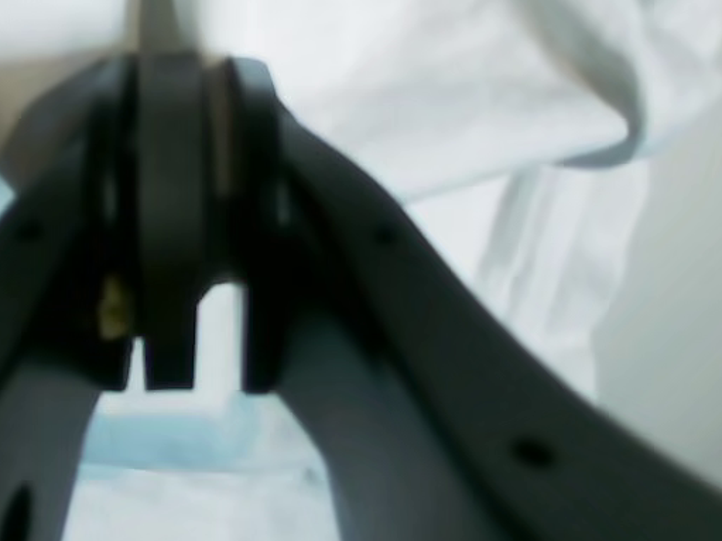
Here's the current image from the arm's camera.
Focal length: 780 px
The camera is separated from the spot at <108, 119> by 9.6 cm.
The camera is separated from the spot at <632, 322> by 30.8 cm.
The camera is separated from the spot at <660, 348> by 32.2 cm.
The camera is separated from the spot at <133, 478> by 20.9 cm.
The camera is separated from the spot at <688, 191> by 30.1 cm.
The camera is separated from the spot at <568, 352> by 26.4 cm.
